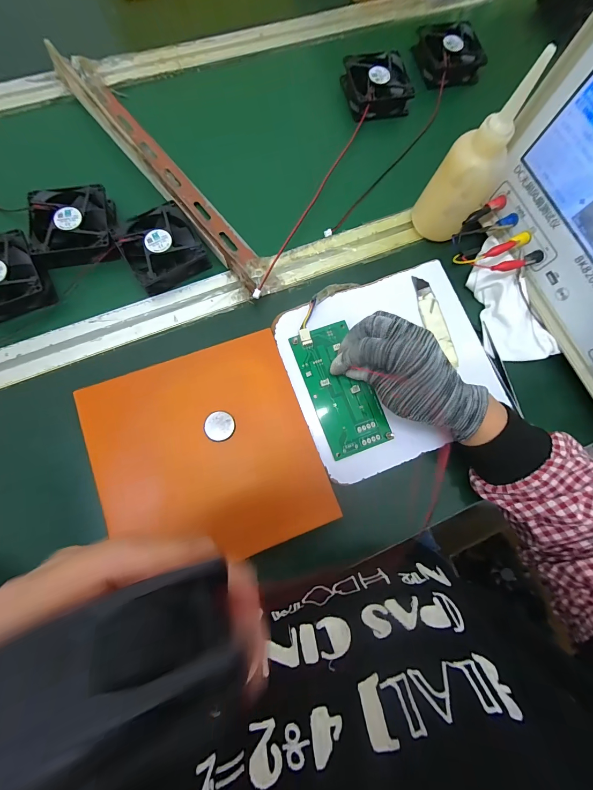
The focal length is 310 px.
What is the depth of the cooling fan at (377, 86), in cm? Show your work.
Edge pixels: (341, 86), (413, 86)
Real span ≈ 9.6 cm
Span in the image = 413 − 341 = 72 px
Depth = focal length × real span / span in the image = 310 × 9.6 / 72 = 41.3 cm
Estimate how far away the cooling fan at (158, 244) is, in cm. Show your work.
Edge pixels: (140, 214), (179, 285)
Real span ≈ 9.1 cm
Span in the image = √((179 − 140)² + (285 − 214)²) = 81 px
Depth = focal length × real span / span in the image = 310 × 9.1 / 81 = 34.8 cm
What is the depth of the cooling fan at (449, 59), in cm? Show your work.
Edge pixels: (412, 55), (486, 55)
Real span ≈ 10.3 cm
Span in the image = 486 − 412 = 74 px
Depth = focal length × real span / span in the image = 310 × 10.3 / 74 = 43.1 cm
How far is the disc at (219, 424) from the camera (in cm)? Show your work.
Edge pixels: (203, 426), (235, 426)
Real span ≈ 3.1 cm
Span in the image = 235 − 203 = 32 px
Depth = focal length × real span / span in the image = 310 × 3.1 / 32 = 30.0 cm
